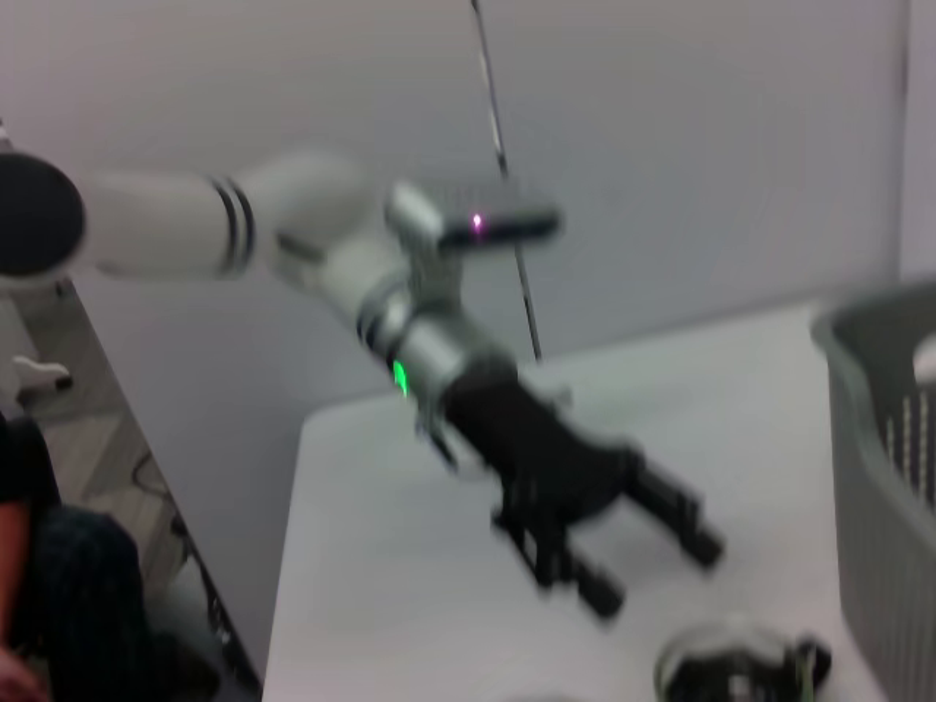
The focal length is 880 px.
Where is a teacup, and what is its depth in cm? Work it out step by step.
Location: (740, 667)
Edge pixels: (657, 661), (831, 661)
Size in pixels = 831 − 657 = 174 px
Actual size ≈ 8.9 cm
Distance = focal length × actual size / size in pixels = 880 × 8.9 / 174 = 45.0 cm
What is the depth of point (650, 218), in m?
0.800
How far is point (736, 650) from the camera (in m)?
0.460
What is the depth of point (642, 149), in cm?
76.8
